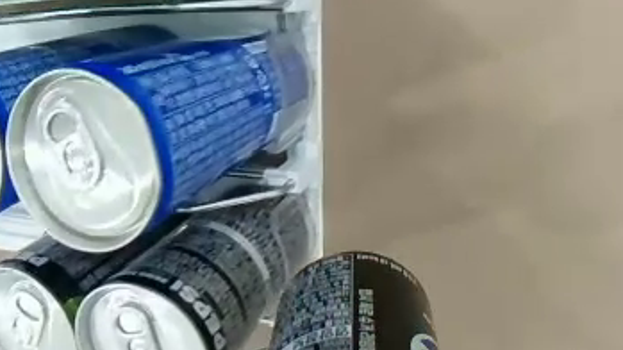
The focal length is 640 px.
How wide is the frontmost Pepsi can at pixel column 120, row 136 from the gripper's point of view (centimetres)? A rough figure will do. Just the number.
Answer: 5
